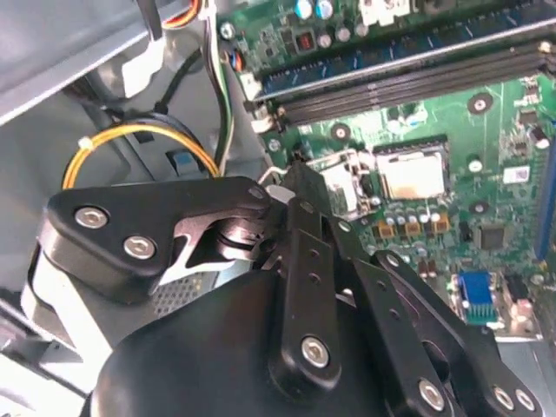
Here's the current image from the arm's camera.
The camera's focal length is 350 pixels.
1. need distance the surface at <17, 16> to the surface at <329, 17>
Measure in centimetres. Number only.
12.7
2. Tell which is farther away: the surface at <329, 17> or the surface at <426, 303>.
surface at <329, 17>
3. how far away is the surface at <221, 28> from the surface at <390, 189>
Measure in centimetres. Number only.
13.8
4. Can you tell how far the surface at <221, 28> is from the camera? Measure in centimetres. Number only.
18.0
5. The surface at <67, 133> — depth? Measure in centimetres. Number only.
21.2
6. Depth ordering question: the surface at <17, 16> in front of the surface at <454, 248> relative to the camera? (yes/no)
yes
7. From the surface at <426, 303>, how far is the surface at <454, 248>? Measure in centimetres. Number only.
16.9
